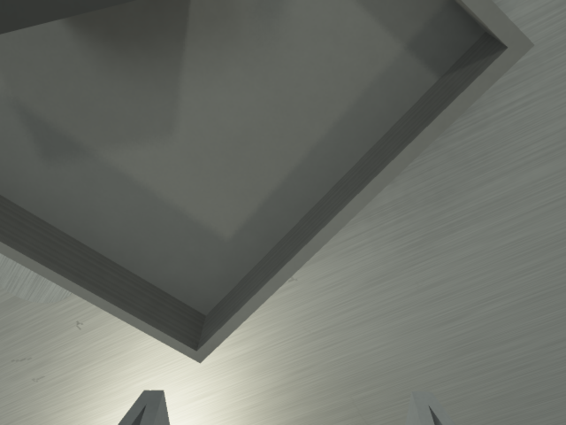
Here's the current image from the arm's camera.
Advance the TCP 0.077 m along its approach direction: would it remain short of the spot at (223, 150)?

No.

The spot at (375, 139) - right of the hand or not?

Yes.

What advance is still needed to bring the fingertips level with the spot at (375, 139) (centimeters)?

3.5 cm.

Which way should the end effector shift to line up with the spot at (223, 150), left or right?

Left.

